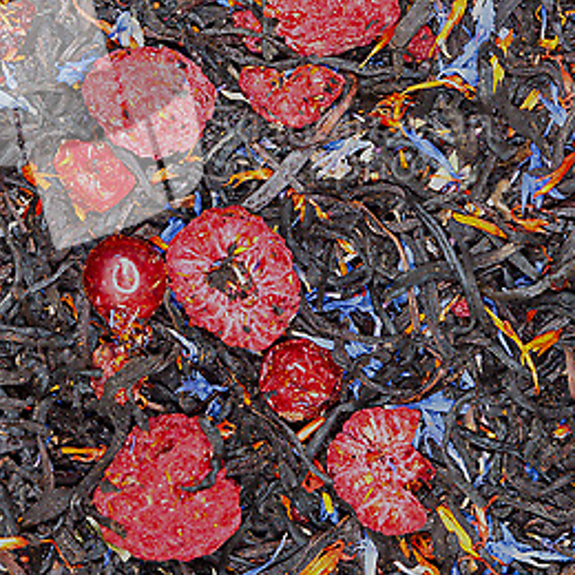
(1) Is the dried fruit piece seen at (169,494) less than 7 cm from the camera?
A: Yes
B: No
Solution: B
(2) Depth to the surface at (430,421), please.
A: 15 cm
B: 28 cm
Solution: A
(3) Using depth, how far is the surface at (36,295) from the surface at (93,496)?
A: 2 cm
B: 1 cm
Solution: A
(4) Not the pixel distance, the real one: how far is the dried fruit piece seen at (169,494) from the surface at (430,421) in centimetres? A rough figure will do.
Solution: 3 cm.
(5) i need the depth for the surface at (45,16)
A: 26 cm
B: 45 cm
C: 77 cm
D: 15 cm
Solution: D
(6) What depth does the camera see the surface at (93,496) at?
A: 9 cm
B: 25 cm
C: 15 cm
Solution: C
